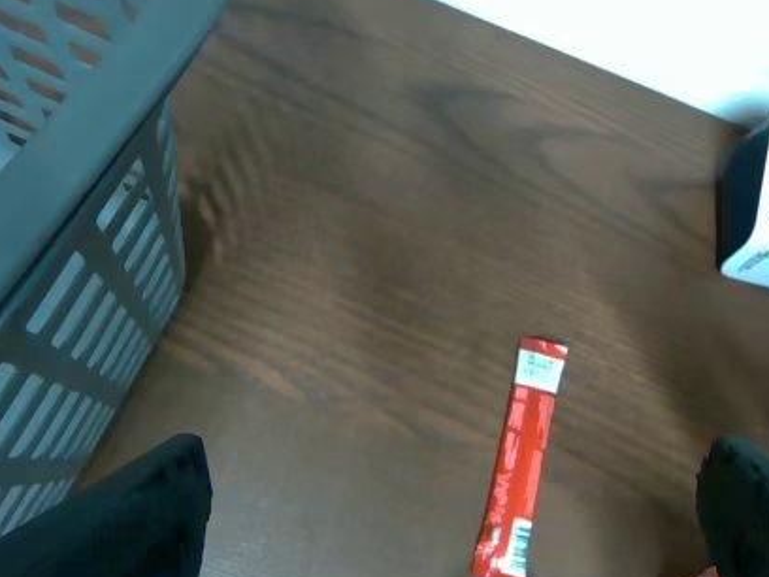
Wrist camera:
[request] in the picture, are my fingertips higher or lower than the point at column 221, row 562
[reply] In the picture, the fingertips appear higher than the point at column 221, row 562.
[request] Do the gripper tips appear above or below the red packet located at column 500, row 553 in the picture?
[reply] In the picture, the gripper tips are above the red packet located at column 500, row 553.
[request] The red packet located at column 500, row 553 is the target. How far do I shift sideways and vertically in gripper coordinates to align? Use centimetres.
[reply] Shift 3.0 centimetres right and 26.5 centimetres down.
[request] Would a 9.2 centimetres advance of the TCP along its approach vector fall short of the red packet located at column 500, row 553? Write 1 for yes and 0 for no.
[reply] 1
